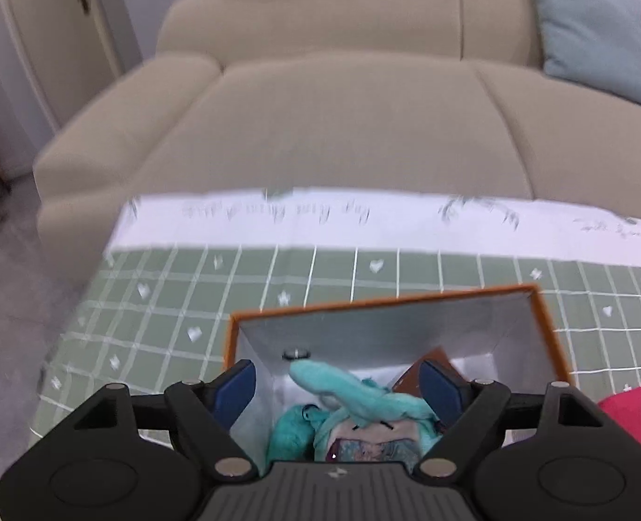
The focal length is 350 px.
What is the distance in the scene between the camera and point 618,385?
0.802 feet

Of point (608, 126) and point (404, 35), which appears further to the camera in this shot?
point (404, 35)

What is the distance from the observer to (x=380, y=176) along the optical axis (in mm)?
490

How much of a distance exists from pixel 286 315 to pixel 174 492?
175 mm

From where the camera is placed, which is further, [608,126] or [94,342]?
[608,126]

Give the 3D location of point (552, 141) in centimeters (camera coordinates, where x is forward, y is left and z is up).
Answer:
(51.7, -42.6, 23.0)

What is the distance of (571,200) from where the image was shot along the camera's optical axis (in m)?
0.437

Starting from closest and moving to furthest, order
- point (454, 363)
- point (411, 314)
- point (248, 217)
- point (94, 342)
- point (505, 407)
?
point (505, 407) → point (411, 314) → point (454, 363) → point (94, 342) → point (248, 217)

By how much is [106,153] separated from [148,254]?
1.123 feet

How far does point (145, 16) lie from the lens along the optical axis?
1017 mm

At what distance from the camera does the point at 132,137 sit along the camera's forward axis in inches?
25.55

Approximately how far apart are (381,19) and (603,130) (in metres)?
0.663

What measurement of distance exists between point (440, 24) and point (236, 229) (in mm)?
863

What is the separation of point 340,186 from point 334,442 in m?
0.350

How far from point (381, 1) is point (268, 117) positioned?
0.561 metres

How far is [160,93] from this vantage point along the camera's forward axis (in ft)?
2.487

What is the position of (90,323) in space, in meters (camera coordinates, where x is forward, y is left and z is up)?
(0.374, 0.299, -0.075)

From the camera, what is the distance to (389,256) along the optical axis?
0.386 m

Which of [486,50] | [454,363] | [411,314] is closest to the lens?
[411,314]

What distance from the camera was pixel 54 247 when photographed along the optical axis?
633mm

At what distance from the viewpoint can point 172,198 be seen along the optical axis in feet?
1.716

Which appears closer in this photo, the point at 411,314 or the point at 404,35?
the point at 411,314

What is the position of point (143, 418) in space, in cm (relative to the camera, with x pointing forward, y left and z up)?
(8.6, 5.3, -4.6)
